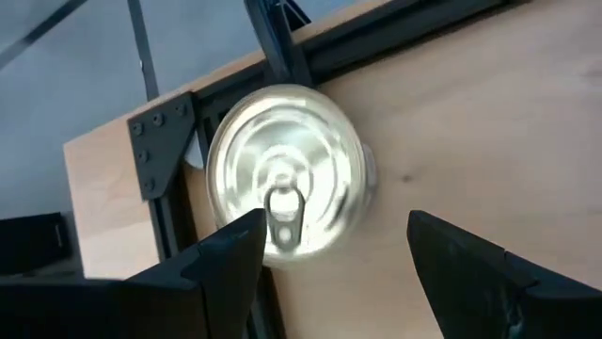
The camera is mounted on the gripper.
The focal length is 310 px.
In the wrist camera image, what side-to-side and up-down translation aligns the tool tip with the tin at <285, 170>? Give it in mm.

left by 19 and up by 6

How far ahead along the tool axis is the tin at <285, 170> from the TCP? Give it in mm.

45

